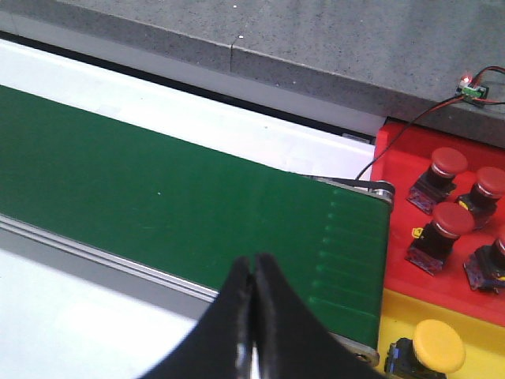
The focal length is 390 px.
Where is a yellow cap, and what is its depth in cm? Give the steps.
Location: (439, 347)
Edges: (413, 346), (463, 346)
Span in pixels = 463 - 413 = 50 px
Real span ≈ 3.6 cm
Distance from the camera = focal length · real span / span in pixels = 390 · 3.6 / 50 = 28.1 cm
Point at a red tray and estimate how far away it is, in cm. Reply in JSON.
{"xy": [400, 166], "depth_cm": 51.7}
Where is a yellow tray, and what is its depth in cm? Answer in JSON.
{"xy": [483, 337], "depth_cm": 35.7}
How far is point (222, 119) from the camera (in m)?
0.553
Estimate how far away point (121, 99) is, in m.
0.564
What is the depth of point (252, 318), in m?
0.086
